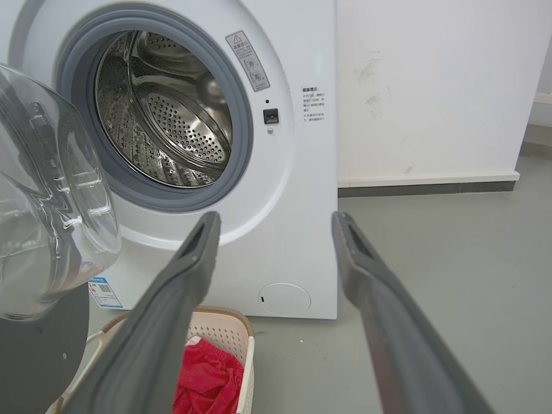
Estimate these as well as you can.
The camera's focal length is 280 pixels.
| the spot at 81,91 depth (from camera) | 0.482 m. |
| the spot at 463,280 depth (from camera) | 0.733 m. |
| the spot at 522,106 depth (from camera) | 0.890 m. |
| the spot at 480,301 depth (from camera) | 0.672 m. |
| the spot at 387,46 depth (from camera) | 0.848 m. |
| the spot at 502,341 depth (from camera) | 0.587 m. |
